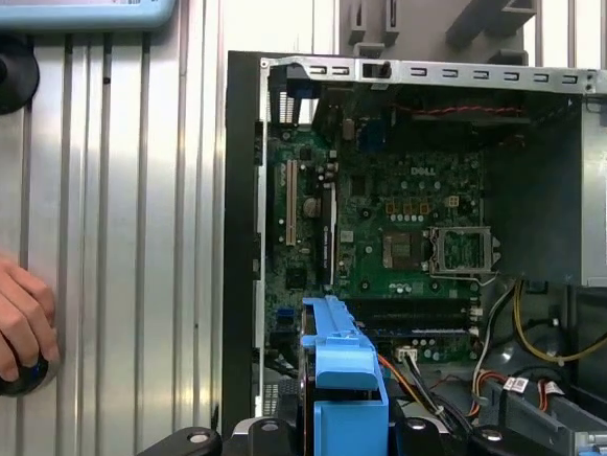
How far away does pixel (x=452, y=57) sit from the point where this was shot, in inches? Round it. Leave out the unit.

18

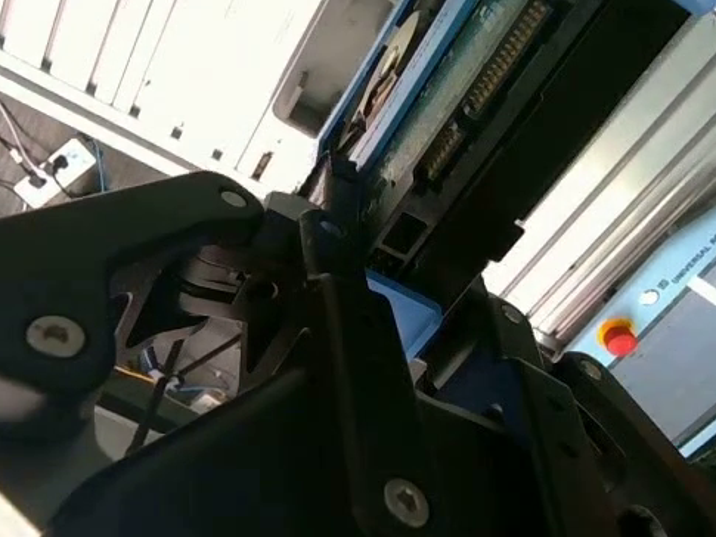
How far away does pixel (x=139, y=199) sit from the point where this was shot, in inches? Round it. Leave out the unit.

4

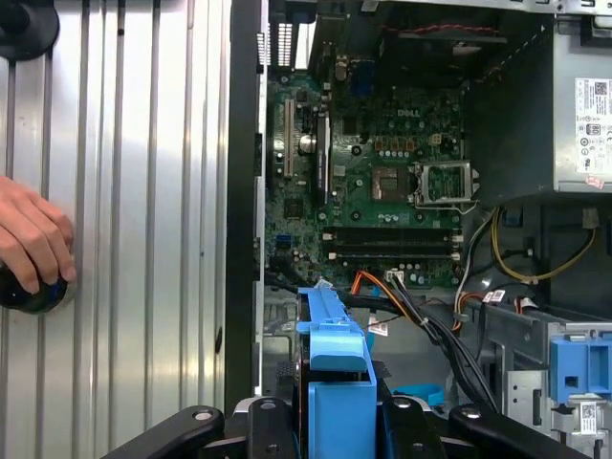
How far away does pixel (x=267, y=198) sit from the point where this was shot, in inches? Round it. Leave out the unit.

17

